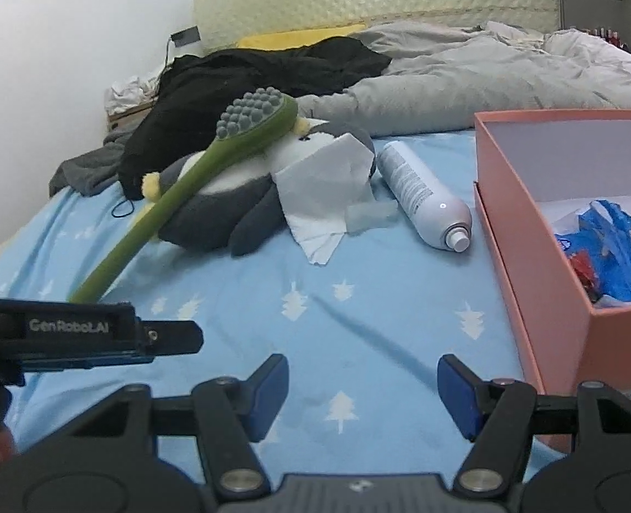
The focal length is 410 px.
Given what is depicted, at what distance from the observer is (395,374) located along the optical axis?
0.293 meters

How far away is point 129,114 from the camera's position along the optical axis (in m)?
1.849

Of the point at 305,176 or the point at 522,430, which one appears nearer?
the point at 522,430

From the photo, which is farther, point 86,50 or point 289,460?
point 86,50

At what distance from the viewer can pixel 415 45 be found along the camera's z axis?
3.410ft

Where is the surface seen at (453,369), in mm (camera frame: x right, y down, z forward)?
(38, 32, 107)

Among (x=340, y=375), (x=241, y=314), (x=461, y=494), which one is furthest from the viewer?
(x=241, y=314)

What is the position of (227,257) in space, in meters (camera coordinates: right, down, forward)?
(-0.108, 0.001, 0.491)

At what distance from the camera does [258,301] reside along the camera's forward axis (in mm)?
410

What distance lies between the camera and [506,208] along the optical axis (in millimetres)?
303

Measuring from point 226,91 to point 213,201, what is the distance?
1.071 ft

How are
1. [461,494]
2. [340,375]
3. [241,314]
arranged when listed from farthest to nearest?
[241,314] → [340,375] → [461,494]

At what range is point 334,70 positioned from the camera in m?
0.804

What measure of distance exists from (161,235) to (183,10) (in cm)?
203.4

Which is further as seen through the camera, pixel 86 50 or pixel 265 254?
pixel 86 50

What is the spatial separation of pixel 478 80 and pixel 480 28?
85.7 centimetres

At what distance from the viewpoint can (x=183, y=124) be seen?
70.0 centimetres

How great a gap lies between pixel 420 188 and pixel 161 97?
0.654m

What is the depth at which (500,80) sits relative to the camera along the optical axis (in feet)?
2.089

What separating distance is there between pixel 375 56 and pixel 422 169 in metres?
0.642

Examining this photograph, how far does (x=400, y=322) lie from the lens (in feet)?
1.127

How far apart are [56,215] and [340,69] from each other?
72.6 cm

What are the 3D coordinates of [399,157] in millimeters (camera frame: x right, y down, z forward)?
(106, -128, 508)
